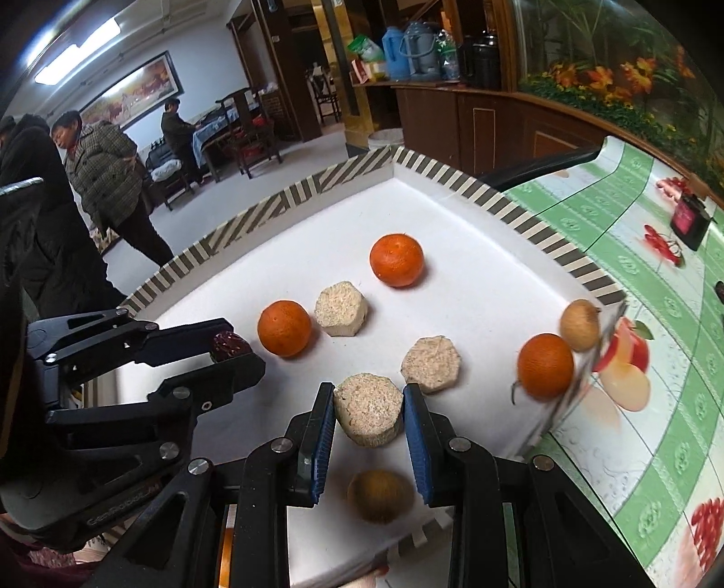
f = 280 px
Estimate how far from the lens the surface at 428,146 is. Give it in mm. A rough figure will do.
1226 mm
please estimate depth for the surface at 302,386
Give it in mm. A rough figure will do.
146 mm
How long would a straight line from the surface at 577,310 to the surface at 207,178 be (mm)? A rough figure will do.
3999 mm
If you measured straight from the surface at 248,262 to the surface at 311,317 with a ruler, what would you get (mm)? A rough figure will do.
83 mm
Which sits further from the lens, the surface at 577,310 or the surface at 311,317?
The surface at 311,317
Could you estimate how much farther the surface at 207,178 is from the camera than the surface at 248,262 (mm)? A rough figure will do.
2701 mm
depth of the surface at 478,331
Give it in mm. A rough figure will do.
146 mm
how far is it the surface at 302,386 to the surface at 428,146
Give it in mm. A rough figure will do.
1489 mm
